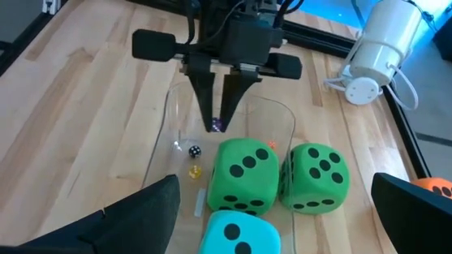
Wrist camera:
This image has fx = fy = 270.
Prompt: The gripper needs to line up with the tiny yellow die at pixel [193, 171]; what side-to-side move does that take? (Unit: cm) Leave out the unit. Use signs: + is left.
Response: +10.5

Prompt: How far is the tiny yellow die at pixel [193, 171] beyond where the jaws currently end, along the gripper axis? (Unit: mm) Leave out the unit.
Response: 252

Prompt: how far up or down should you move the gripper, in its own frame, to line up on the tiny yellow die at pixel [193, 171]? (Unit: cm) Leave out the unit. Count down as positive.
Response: +11.5

